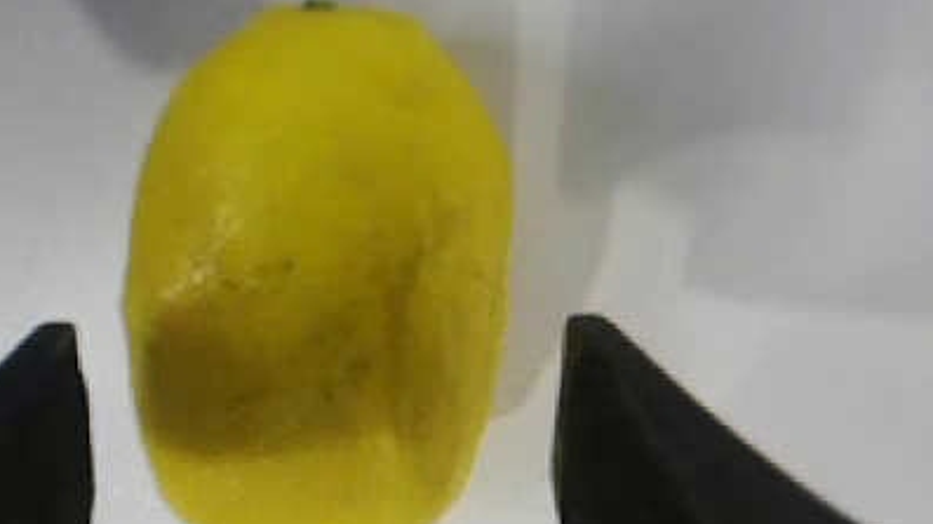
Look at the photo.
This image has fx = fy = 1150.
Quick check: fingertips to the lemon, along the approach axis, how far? 1.6 cm
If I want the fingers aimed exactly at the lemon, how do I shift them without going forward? right: 0.1 cm, up: 0.6 cm
